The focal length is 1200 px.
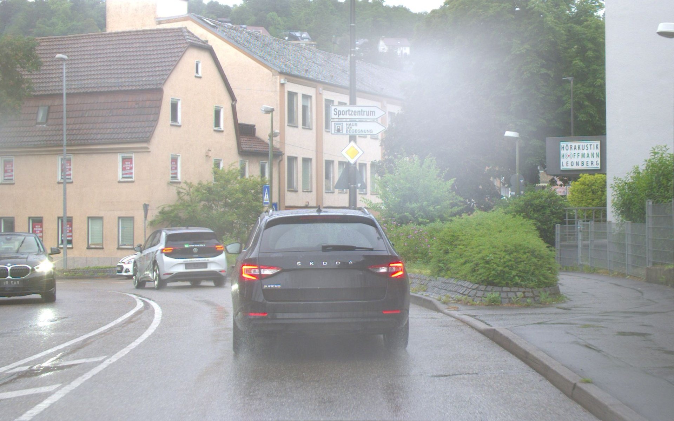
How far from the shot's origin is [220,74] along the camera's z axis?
61.4 meters

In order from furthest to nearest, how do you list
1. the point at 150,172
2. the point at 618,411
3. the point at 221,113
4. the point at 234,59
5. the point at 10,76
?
the point at 234,59 > the point at 221,113 > the point at 150,172 > the point at 10,76 > the point at 618,411

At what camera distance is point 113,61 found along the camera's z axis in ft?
199

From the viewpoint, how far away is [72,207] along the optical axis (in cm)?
5899

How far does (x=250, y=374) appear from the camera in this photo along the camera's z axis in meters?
10.8

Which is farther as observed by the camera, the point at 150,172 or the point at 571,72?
the point at 571,72

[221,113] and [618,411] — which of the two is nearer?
[618,411]

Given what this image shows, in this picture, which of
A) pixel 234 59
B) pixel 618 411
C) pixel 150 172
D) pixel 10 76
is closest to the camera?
pixel 618 411

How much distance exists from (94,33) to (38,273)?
41.5m

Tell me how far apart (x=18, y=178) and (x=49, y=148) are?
2.66 m

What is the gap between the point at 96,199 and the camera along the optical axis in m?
58.3

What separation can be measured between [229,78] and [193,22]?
33.7 ft

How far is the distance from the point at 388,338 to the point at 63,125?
50586 millimetres

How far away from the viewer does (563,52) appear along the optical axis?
203 feet

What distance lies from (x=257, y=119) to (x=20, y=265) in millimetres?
45928

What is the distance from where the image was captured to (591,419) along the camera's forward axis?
8.32 meters

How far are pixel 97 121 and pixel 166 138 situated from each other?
402cm

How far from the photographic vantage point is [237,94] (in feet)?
206

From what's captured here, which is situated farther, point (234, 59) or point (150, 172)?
point (234, 59)

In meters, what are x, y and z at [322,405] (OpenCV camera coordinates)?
(-0.09, 1.46, 8.88)

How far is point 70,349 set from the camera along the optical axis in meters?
13.2

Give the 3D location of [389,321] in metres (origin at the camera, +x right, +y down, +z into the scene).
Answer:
(0.49, 1.03, 10.87)

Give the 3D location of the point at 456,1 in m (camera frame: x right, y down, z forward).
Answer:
(6.62, -11.05, 65.21)
